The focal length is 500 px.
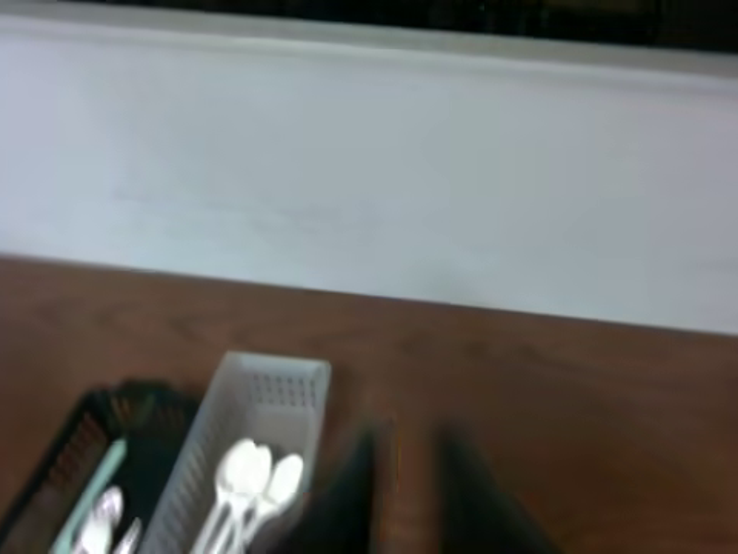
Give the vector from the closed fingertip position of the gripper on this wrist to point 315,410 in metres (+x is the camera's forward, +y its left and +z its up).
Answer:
(0.509, 0.068, -0.125)

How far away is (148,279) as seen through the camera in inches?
31.83

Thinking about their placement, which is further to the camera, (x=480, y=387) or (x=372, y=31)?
(x=480, y=387)

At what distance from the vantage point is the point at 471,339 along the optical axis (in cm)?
71.7

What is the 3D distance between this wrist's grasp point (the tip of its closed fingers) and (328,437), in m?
0.533

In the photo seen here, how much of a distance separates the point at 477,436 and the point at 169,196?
52.0cm

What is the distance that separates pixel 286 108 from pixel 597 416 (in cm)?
53.9

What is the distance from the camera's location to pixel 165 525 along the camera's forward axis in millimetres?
451

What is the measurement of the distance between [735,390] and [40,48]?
3.179ft

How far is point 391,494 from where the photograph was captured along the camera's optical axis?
549mm

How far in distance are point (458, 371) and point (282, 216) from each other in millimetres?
323

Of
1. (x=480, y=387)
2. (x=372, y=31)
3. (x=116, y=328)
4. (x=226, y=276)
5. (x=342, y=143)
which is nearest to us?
(x=372, y=31)

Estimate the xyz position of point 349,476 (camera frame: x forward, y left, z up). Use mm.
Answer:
(71, 3, -28)

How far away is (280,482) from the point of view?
1.818 feet

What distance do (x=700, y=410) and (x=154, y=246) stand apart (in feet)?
2.647

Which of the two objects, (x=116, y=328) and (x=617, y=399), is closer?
(x=617, y=399)

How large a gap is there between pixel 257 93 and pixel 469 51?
24.3 cm

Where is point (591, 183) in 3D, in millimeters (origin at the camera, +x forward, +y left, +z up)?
(585, -268, 112)

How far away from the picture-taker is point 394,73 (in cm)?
53.6

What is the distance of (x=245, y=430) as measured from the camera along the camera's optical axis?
0.600m

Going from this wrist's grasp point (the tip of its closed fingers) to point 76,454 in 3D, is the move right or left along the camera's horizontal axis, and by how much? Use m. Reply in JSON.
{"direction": "left", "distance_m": 0.303}

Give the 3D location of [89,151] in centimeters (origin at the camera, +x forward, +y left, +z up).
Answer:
(67.7, 36.8, 16.6)

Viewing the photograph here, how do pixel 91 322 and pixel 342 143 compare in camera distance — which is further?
pixel 91 322

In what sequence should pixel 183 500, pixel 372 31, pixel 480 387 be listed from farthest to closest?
1. pixel 480 387
2. pixel 372 31
3. pixel 183 500

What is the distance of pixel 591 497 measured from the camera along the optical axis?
54.3cm

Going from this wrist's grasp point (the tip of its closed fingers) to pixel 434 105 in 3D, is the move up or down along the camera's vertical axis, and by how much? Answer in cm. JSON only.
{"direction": "up", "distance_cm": 22.6}

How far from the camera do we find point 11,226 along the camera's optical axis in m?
0.802
